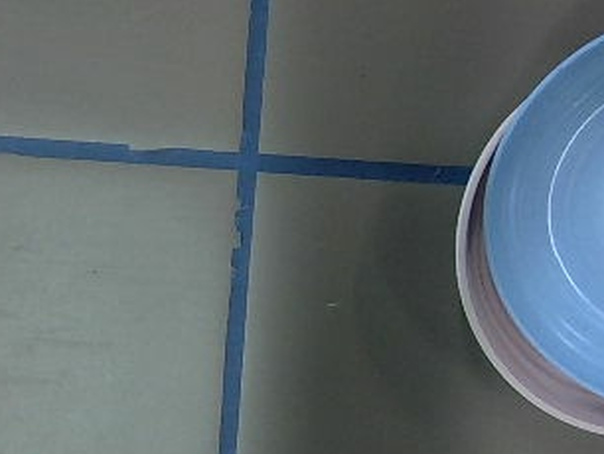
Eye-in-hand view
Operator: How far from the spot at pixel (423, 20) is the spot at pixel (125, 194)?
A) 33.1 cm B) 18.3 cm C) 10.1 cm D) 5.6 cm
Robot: B) 18.3 cm
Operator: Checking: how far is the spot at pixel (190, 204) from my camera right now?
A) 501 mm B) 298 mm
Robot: A) 501 mm
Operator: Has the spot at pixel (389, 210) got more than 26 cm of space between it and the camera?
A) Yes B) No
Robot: A) Yes
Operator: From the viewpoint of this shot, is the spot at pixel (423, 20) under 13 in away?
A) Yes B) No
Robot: B) No
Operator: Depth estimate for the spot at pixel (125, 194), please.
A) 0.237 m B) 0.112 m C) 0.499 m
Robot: C) 0.499 m
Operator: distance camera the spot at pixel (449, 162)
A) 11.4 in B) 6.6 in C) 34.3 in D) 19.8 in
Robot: D) 19.8 in
